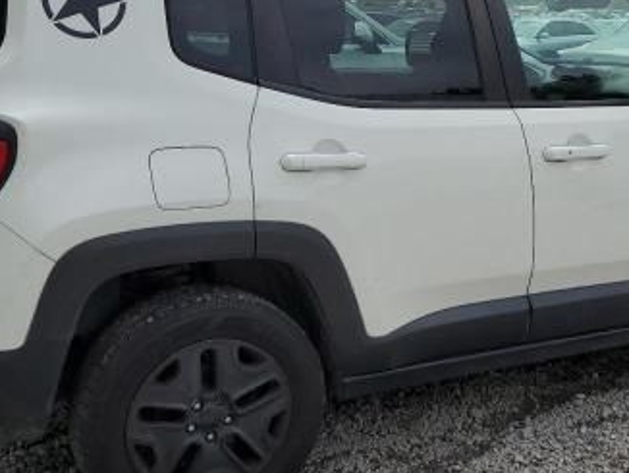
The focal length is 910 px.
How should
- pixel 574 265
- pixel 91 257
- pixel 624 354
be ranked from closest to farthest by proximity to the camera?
pixel 91 257 < pixel 574 265 < pixel 624 354

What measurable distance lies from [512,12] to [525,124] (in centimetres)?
41

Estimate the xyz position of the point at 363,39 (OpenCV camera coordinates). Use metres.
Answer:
(0.16, -0.63, 2.94)

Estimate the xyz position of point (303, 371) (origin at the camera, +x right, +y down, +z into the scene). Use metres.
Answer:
(-0.03, 0.42, 2.85)

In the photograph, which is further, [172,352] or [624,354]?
[624,354]

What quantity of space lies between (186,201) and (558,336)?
1559 millimetres

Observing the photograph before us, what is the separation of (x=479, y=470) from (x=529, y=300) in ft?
2.12

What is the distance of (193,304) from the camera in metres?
2.69

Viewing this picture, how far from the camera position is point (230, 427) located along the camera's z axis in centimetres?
279

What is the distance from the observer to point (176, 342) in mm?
2667

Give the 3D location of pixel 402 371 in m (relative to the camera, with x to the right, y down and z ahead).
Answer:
(0.30, 0.46, 3.08)

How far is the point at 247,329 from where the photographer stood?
9.01 ft

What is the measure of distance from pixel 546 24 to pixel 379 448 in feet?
5.67

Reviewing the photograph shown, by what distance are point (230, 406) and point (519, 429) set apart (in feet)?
4.38

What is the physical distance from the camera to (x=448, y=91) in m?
3.04

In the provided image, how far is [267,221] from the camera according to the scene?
2.71 m

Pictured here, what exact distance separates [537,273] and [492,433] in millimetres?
727

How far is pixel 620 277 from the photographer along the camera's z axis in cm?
340

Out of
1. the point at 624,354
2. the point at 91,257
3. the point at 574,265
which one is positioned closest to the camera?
the point at 91,257

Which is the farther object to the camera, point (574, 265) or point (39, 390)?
point (574, 265)

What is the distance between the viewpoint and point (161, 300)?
2710 millimetres

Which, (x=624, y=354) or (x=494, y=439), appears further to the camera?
(x=624, y=354)

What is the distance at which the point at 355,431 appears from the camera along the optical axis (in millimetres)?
3569
